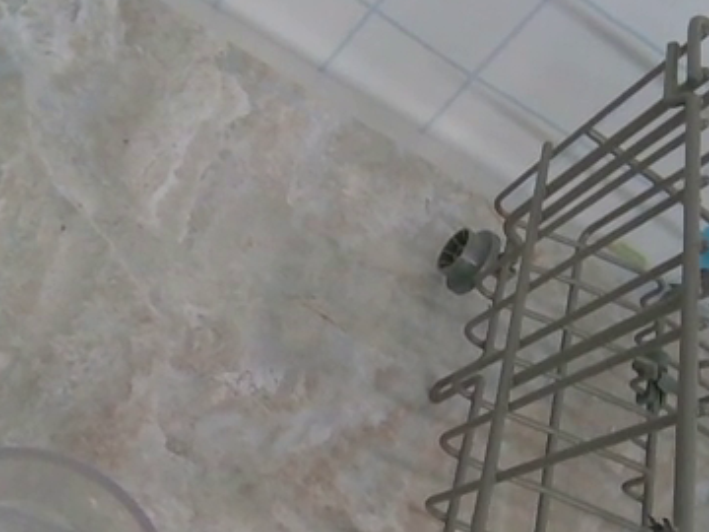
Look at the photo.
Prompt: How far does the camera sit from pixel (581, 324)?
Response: 18.3 in

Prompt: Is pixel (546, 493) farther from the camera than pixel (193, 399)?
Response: yes

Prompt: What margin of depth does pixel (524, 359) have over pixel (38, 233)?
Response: 4.5 in

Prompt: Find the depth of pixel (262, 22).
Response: 18.5 in

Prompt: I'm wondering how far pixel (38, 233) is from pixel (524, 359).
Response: 10.3 in

